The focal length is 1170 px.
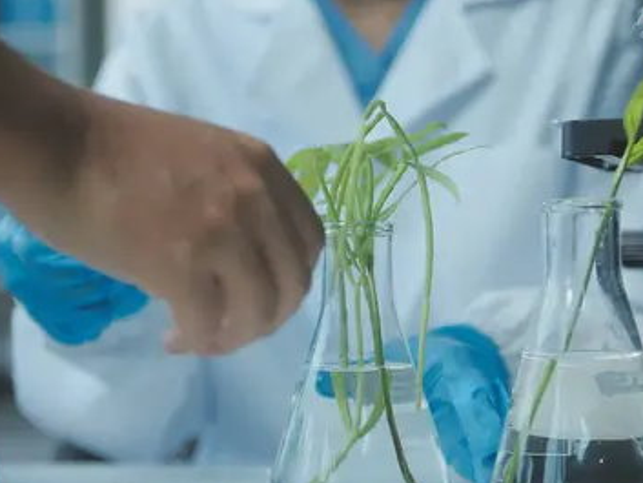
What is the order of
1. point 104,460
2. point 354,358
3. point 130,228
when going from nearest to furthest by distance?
point 130,228
point 354,358
point 104,460

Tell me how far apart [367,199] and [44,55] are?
159 centimetres

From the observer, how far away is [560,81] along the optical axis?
132 centimetres

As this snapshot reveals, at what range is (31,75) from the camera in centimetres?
54

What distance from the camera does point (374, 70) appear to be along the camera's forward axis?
1367 mm

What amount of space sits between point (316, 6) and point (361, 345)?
777mm

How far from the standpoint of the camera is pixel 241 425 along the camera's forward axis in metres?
1.31

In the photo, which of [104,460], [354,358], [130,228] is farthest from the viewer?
[104,460]

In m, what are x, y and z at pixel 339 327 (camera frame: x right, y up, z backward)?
(0.01, -0.05, -0.69)

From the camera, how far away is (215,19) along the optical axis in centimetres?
142

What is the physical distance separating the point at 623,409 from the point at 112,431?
0.69 metres

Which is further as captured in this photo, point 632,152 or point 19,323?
point 19,323

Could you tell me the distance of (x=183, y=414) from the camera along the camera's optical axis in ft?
4.18

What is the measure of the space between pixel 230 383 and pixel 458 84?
16.6 inches

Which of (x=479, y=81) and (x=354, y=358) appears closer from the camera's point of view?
(x=354, y=358)

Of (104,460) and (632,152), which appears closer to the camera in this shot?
(632,152)

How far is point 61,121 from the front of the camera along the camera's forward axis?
1.80 feet

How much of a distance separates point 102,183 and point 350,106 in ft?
2.60

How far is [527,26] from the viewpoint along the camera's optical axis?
137 centimetres

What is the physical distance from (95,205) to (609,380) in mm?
292

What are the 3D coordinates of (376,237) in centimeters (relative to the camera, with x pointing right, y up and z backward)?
(3, 0, -69)

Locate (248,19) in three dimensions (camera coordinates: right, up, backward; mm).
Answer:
(-87, 266, -1413)

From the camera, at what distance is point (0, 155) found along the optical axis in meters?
0.53
